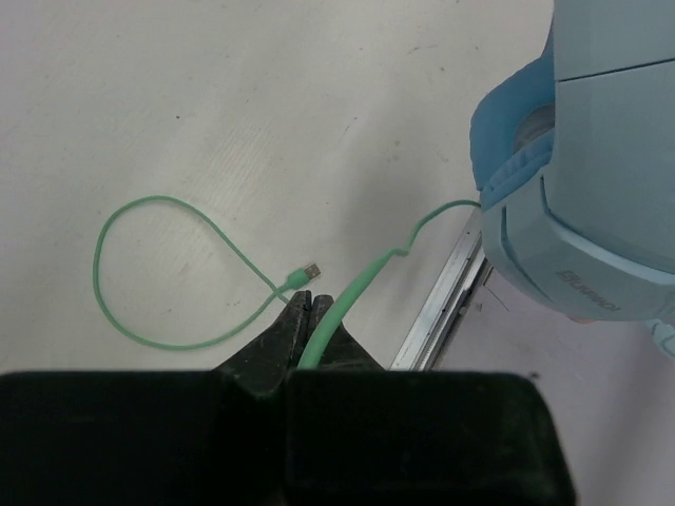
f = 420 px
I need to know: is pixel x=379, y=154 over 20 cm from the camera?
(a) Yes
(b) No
a
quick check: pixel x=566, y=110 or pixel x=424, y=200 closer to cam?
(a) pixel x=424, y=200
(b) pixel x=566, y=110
b
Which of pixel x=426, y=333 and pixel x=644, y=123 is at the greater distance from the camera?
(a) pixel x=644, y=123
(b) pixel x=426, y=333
b
